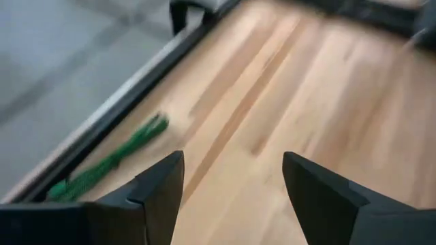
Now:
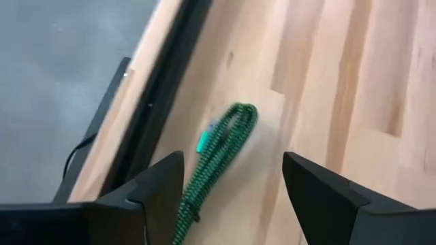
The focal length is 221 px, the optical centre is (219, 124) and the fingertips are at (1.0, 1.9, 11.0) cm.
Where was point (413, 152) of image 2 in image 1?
[262, 168]
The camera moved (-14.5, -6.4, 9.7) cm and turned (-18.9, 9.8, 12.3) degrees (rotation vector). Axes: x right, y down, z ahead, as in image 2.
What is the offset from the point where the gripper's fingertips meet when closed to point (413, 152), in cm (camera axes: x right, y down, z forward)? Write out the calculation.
Match in image 1: (262, 168)
Lens distortion: small
Without the rotation = (262, 168) rotated by (18.9, -9.8, -12.3) degrees = (224, 89)
Disparity in x = 224 − 413 = -189 px
Pixels from centre = 224 − 219 = 5 px
Depth = (focal length × move right − pixels from centre × move ahead) / disparity = (221 × (-14.5) − 5 × 9.7) / (-189) = (-3204.5 − 48.5) / (-189) = -3253 / (-189) = 17.2 cm
Right of the camera ≈ 15.3 cm
Down from the camera ≈ 2.3 cm
Offset = (right, down, depth) − fingertips = (15.3, 2.3, 17.2) − (1.0, 1.9, 11.0) = (14.3, 0.4, 6.2) cm
Is that point where the fingertips would close? no
